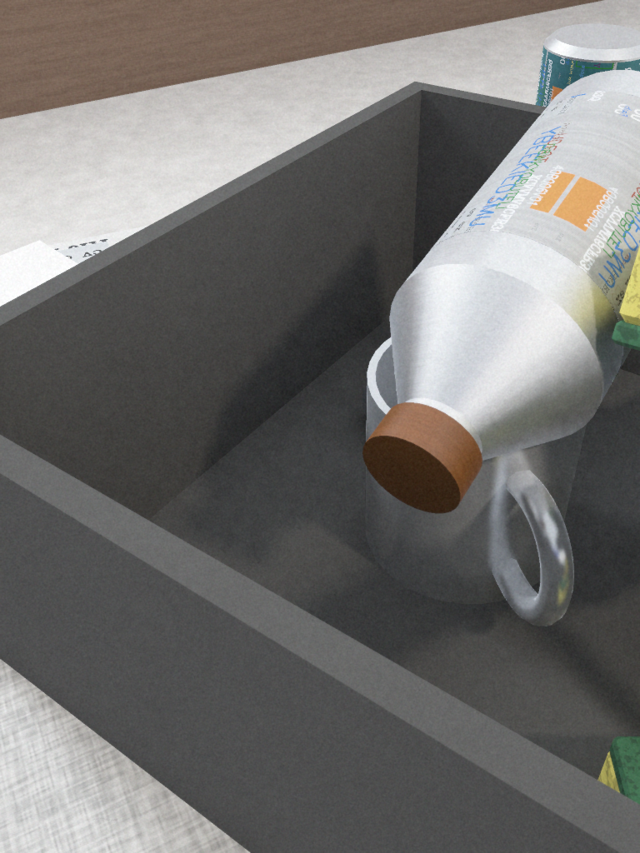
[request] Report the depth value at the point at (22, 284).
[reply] 0.373 m
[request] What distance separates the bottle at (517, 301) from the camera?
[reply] 0.221 m
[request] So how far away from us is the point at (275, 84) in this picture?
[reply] 3.128 m
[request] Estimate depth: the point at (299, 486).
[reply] 0.364 m
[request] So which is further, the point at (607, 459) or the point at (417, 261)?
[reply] The point at (417, 261)
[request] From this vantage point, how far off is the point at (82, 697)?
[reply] 0.267 m
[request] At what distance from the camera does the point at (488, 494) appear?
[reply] 0.276 m
